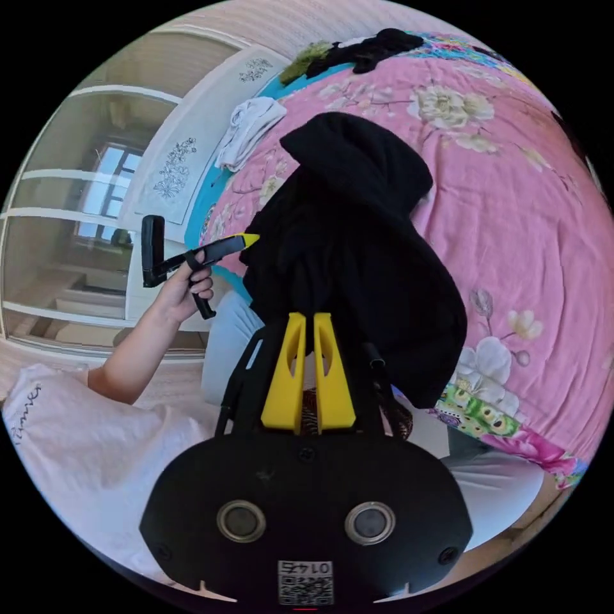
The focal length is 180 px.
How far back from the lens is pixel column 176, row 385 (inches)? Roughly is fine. 43in
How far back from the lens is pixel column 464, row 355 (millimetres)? 132mm
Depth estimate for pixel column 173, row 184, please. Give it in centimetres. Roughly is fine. 70cm
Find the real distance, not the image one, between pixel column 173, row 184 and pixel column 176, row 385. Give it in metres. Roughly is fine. 1.38m
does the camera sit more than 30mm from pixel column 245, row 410 Yes
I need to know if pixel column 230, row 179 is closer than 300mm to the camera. No
